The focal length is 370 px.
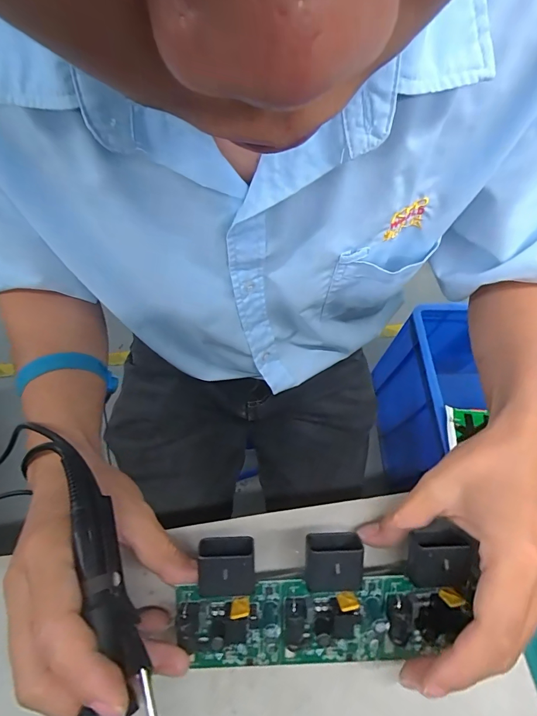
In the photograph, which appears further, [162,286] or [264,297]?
[264,297]

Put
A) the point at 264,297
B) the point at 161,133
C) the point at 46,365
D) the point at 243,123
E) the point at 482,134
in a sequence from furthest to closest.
the point at 264,297, the point at 46,365, the point at 482,134, the point at 161,133, the point at 243,123

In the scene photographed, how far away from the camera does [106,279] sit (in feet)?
1.090

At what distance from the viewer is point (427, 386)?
29.22 inches

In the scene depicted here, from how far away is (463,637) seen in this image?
180 millimetres

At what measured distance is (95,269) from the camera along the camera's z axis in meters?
0.320

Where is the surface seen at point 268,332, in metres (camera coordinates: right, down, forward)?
(0.000, -0.027, 0.394)

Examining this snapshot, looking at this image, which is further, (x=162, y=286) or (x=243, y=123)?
(x=162, y=286)

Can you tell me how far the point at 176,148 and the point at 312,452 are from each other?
15.50 inches

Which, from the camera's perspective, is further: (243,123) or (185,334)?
(185,334)

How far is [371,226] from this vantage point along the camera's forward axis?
0.901 feet

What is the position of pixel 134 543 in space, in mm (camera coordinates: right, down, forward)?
(-81, 113, 227)

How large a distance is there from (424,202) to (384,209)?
4.1cm

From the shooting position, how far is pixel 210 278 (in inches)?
12.69

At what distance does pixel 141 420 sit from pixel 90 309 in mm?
180

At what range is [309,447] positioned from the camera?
500 mm

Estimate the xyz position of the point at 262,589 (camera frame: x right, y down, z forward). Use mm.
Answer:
(-3, 138, 222)

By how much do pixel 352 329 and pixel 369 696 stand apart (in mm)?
353

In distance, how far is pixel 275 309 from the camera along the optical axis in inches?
14.99

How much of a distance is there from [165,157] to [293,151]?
0.241 ft

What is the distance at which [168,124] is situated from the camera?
0.204 meters

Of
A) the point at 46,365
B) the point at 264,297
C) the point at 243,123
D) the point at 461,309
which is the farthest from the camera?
the point at 461,309

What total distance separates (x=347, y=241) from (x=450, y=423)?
52.6cm
